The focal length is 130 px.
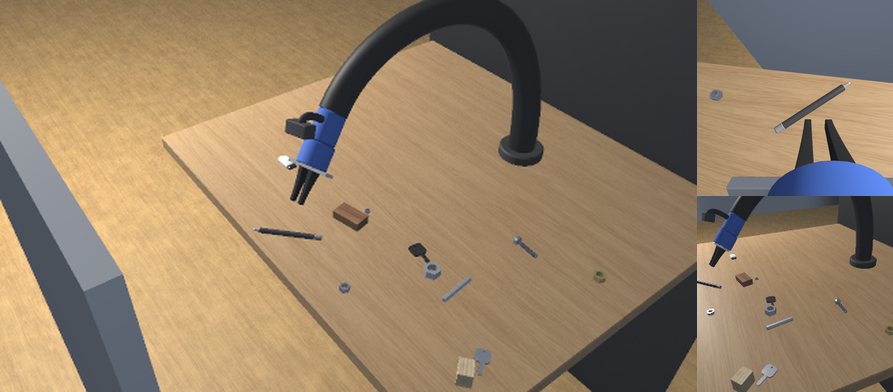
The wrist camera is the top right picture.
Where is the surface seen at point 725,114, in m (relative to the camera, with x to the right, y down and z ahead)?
(-0.107, 0.026, 0.211)

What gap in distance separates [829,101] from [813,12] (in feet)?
1.274

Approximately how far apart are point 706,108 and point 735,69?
81mm

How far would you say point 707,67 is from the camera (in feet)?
0.844

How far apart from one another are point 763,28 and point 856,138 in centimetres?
57.2

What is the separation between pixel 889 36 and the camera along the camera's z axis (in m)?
0.433

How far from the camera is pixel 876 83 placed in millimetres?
174

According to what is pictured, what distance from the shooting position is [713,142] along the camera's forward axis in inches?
7.80

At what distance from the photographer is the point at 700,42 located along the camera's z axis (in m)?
1.496

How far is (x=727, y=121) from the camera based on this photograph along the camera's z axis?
0.206m

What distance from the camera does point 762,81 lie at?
8.60 inches

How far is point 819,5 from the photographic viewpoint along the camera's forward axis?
405mm

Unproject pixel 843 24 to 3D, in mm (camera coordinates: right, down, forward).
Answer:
(173, -259, 440)

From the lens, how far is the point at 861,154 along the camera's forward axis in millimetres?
148

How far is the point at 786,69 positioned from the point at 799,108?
0.691m

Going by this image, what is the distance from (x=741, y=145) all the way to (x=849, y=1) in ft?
1.512

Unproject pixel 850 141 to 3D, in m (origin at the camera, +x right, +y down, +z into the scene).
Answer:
(0.070, 0.055, 0.156)

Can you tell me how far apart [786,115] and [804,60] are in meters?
0.564
